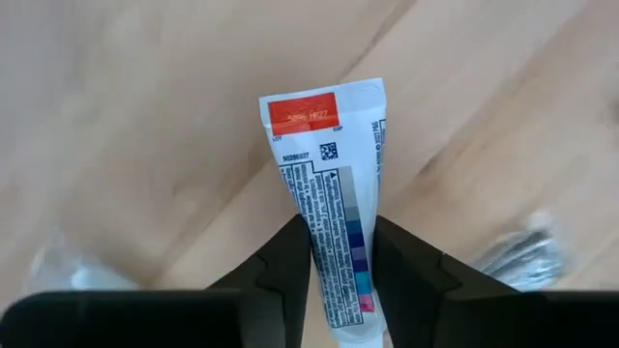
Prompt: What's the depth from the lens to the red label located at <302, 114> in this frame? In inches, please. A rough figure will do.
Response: Depth: 3 inches.

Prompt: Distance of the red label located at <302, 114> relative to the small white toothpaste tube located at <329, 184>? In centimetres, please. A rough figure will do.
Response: Close to 2 centimetres.

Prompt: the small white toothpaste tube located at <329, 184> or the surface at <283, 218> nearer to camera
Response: Going with the small white toothpaste tube located at <329, 184>.

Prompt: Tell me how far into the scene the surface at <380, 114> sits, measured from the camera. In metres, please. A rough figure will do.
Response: It's roughly 0.09 metres from the lens.

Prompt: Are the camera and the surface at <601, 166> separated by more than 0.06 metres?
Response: Yes.

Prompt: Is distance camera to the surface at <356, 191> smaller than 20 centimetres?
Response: Yes.

